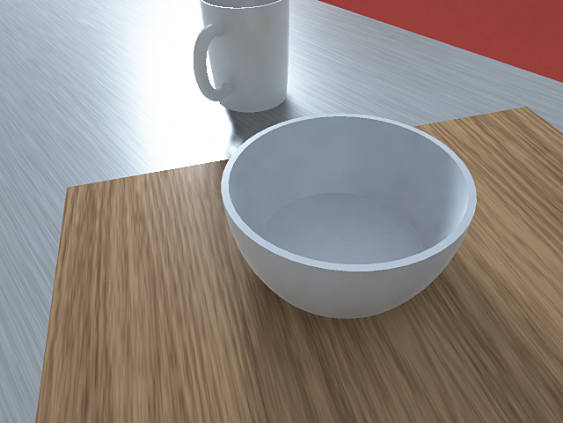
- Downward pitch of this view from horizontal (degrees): 42
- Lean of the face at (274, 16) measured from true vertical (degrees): 1
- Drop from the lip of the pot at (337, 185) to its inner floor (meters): 0.050
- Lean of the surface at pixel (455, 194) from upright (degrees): 7
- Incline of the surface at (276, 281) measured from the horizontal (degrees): 78
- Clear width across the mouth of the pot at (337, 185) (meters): 0.120
